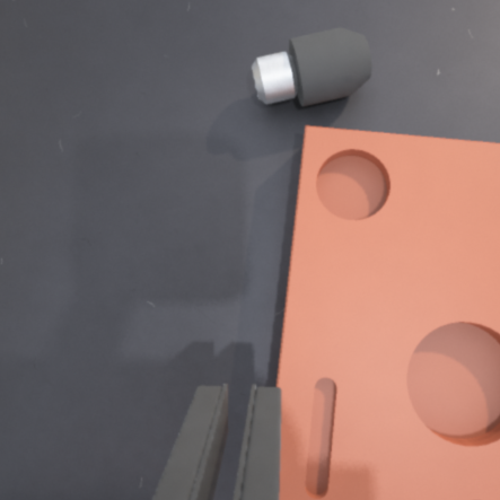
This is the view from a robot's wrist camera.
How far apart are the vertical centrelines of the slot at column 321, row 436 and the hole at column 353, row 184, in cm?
7
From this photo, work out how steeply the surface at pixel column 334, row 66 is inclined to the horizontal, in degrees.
32
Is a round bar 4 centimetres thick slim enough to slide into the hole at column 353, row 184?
No
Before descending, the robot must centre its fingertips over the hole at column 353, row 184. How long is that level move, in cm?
7
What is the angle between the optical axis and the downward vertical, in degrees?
11
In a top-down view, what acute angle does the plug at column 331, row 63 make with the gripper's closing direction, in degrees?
14
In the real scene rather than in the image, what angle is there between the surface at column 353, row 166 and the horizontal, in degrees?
0
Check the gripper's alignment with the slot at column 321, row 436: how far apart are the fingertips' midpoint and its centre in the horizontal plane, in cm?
2
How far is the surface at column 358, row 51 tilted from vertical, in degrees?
58
